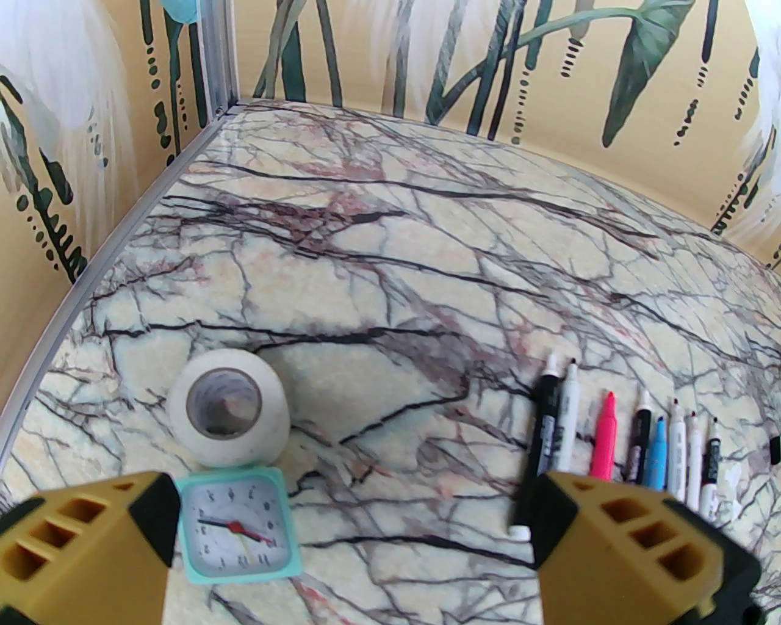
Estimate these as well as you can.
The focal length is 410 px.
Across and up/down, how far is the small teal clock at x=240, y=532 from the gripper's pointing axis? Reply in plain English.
Shift 4.9 cm left and 9.5 cm down.
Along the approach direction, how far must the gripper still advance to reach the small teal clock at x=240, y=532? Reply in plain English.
Around 4.0 cm forward.
